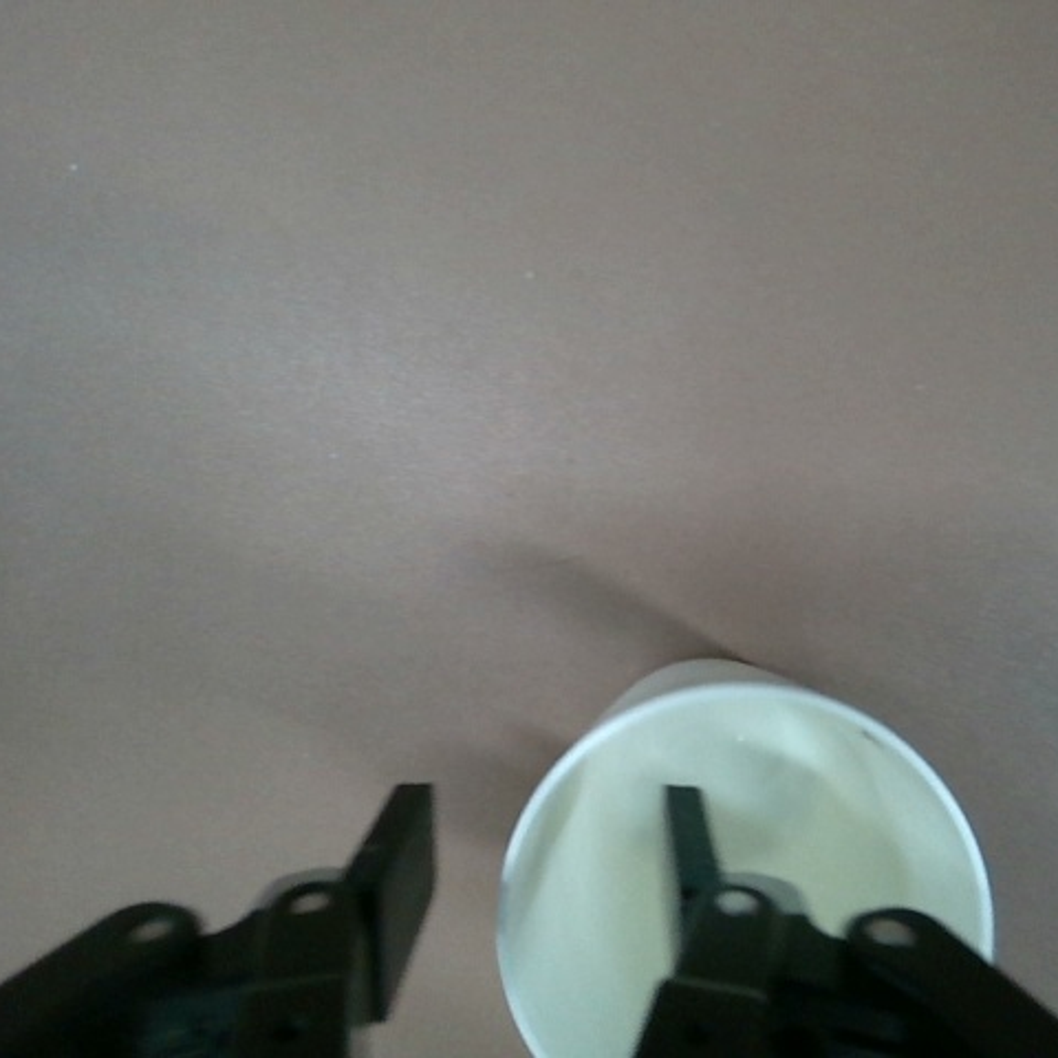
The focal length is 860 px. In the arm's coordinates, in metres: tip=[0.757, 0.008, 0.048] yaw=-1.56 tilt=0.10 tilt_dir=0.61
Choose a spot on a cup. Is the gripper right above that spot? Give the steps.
Cup: at (823, 803)
Going straight down, the gripper lands at: (544, 861)
Offset right in the image ≈ 0.059 m
Offset up in the image ≈ 0.001 m
Image right, in the arm's axes = (cos(yaw), sin(yaw)) = (cos(-1.56), sin(-1.56)) = (0.011, -1.000)
Image up, in the arm's axes = (-sin(yaw), cos(yaw)) = (1.000, 0.011)
Move = offset right * image right + offset up * image up = 0.059 * (0.011, -1.000) + 0.001 * (1.000, 0.011) = (0.002, -0.059) m
Goal = tip + move = (0.757, 0.008) + (0.002, -0.059) = (0.759, -0.051) m
Distance to move = sqrt(0.002^2 + (-0.059)^2) = 0.059 m
Lined up (within 0.02 m)? 0.059 >= 0.02, so no
